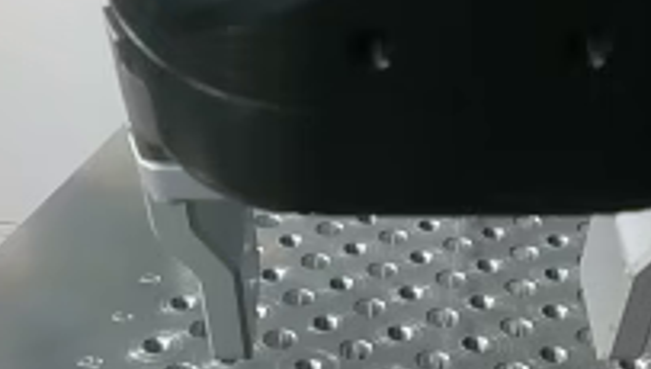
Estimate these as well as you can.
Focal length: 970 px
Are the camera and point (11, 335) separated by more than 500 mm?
No

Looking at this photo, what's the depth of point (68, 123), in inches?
Around 59 in

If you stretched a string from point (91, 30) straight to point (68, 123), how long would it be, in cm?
Around 16 cm

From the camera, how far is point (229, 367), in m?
Around 0.24 m

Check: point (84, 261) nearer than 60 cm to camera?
Yes

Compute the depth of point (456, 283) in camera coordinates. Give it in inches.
Around 11 in

